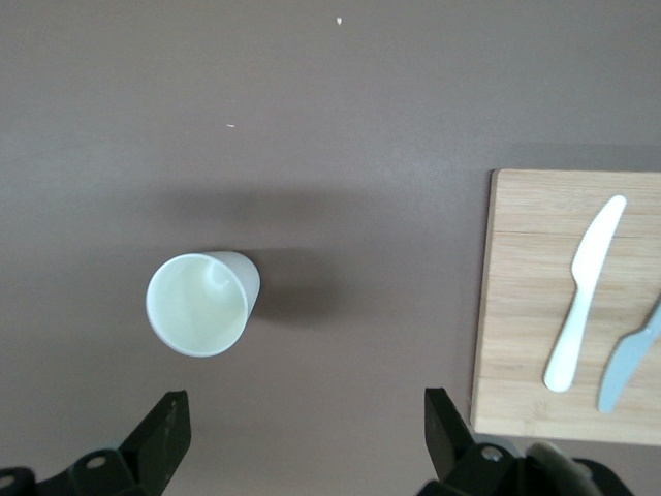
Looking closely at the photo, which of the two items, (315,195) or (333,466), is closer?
(315,195)

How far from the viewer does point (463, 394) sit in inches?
14.44

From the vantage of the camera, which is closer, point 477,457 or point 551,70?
point 477,457

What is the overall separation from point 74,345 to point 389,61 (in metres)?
0.393

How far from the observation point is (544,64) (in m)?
0.324

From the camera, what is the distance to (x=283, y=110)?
0.342 meters

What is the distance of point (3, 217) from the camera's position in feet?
1.217

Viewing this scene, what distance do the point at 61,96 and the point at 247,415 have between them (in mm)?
338

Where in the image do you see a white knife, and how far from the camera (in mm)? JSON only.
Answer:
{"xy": [583, 295], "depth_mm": 333}

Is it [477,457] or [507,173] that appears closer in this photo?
[477,457]

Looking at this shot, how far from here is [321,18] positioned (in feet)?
1.083

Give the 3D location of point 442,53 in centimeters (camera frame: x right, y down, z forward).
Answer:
(9.1, -16.2, 32.8)

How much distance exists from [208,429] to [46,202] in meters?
0.263

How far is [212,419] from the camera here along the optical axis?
38.6cm

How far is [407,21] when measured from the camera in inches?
12.85

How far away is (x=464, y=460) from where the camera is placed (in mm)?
103

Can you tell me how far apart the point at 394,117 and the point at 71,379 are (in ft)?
1.295

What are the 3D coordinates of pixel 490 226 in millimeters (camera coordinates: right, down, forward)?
(133, -19, 336)
